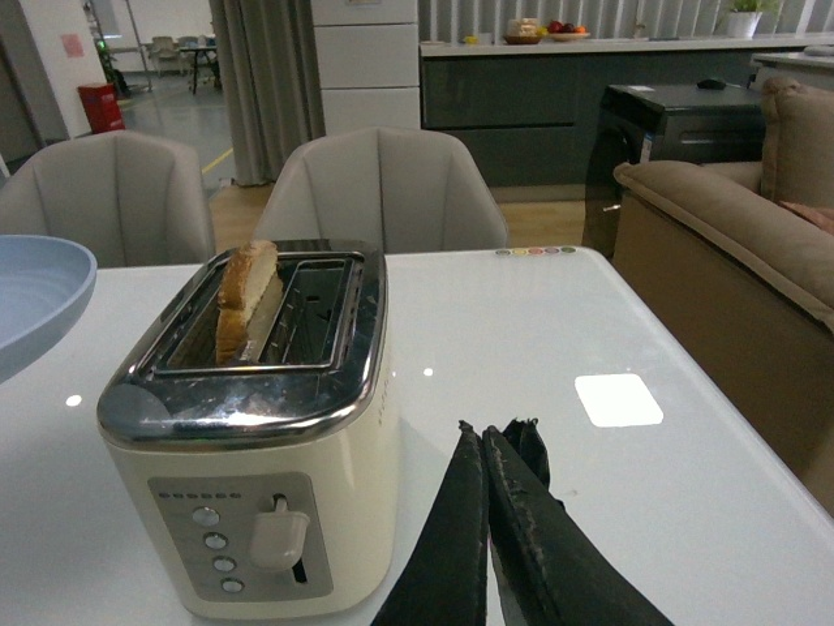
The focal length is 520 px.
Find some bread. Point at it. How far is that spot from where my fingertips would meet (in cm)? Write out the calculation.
Where the fingertips would meet: at (459, 435), depth: about 10.0 cm
Bread: at (250, 270), depth: about 33.0 cm
Forward = object depth - fingertip depth = 33.0 - 10.0 = 23.0 cm
Right of the fingertips: about -11.5 cm
Down from the fingertips: about -5.3 cm
Total distance = sqrt(forward^2 + right^2 + down^2) = sqrt(23.0^2 + (-11.5)^2 + (-5.3)^2) = 26.3 cm
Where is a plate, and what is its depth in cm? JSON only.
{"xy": [47, 273], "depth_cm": 30.7}
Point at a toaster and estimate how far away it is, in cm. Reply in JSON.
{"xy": [256, 462], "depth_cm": 25.5}
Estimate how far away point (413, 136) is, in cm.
104.2
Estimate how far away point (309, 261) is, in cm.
42.0
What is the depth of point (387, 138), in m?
1.04
